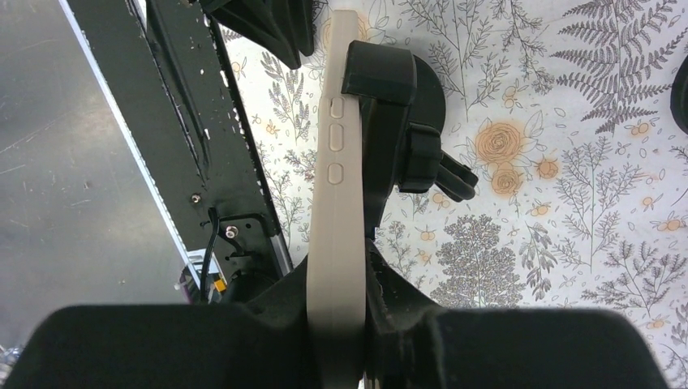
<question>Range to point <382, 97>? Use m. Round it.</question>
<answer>The camera is 0.11 metres from point <382, 97>.</answer>
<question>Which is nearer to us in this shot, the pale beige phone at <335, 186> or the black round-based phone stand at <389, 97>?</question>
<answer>The pale beige phone, I think.</answer>
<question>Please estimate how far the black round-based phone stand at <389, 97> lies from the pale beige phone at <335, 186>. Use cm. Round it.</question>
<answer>Just about 4 centimetres.</answer>
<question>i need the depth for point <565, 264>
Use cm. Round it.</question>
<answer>Close to 38 centimetres.</answer>
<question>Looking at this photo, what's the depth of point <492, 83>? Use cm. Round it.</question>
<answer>The camera is 31 centimetres from point <492, 83>.</answer>
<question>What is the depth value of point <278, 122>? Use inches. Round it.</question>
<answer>I'd estimate 13 inches.</answer>
